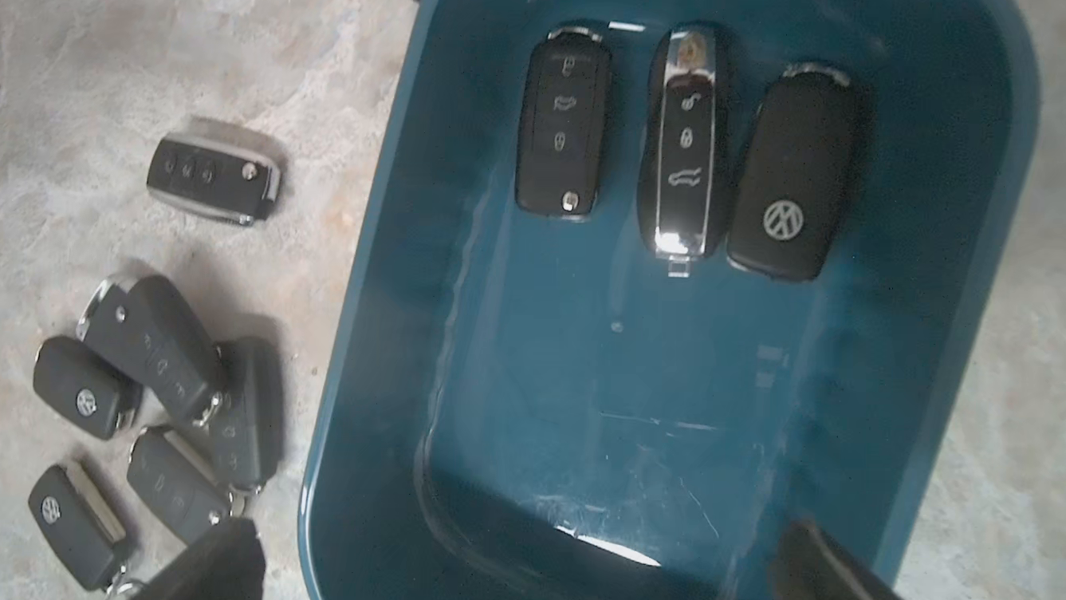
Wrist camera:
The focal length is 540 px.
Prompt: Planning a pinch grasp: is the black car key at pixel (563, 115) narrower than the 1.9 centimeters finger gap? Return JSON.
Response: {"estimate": false}

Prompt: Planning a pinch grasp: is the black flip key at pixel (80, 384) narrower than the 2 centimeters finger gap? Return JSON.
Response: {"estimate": false}

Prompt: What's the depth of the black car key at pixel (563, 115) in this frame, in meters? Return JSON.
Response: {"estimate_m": 0.206}

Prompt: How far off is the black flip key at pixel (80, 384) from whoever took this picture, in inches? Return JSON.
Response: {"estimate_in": 11.4}

